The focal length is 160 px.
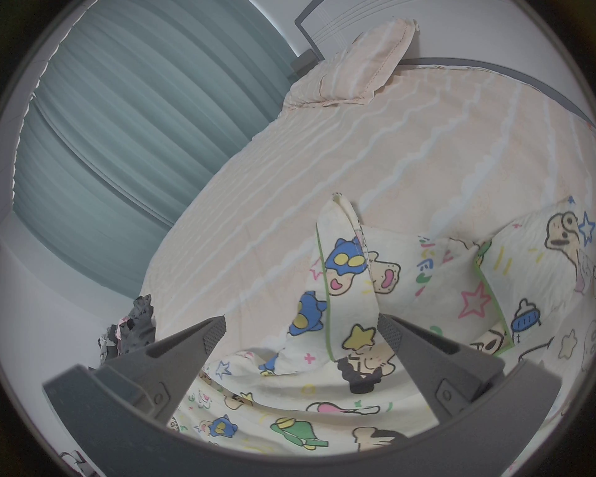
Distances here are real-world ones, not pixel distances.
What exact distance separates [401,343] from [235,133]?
54.58 inches

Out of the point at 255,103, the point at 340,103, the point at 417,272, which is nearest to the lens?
the point at 417,272

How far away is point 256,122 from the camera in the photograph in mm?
1042

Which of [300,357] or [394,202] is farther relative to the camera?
[394,202]

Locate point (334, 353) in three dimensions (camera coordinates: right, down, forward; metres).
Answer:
(0.024, 0.077, 0.094)

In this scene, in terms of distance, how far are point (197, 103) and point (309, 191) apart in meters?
1.261

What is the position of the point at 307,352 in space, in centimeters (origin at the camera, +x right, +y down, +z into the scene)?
(0.7, 8.2, 10.1)

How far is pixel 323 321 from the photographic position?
112 millimetres

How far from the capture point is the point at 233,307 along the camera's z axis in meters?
0.205

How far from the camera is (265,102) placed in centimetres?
97.9

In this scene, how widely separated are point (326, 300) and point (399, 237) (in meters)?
0.081

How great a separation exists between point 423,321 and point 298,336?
89 millimetres

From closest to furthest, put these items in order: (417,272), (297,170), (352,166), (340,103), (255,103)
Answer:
(417,272)
(352,166)
(297,170)
(340,103)
(255,103)

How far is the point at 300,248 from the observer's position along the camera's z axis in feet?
0.622

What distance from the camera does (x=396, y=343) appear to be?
67 millimetres

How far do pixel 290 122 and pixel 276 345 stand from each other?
68.4 centimetres

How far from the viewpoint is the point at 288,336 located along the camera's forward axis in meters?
0.119

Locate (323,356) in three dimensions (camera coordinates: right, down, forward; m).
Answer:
(0.018, 0.081, 0.095)

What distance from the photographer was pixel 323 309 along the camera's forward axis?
0.398 ft

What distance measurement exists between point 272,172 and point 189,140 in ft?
3.578

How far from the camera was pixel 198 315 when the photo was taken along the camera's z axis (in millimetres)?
248

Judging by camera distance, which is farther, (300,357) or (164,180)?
(164,180)

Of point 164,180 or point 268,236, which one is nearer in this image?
point 268,236
